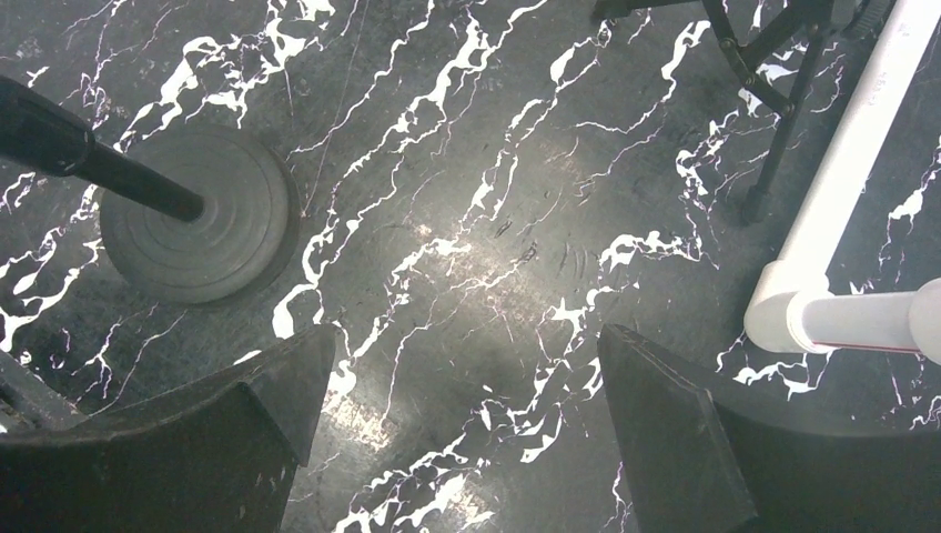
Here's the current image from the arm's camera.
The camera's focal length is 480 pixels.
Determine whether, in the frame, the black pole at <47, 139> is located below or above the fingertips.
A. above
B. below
A. above
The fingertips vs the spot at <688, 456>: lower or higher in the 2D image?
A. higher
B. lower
A. higher
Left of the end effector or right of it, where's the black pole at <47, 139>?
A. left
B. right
A. left
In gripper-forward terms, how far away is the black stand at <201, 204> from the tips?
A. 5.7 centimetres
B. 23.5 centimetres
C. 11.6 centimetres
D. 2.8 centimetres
C. 11.6 centimetres
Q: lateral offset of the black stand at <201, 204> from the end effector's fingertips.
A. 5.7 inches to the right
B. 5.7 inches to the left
B. 5.7 inches to the left
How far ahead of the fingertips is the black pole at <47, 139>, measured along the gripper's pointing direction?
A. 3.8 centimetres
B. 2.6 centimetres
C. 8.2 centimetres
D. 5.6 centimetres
D. 5.6 centimetres
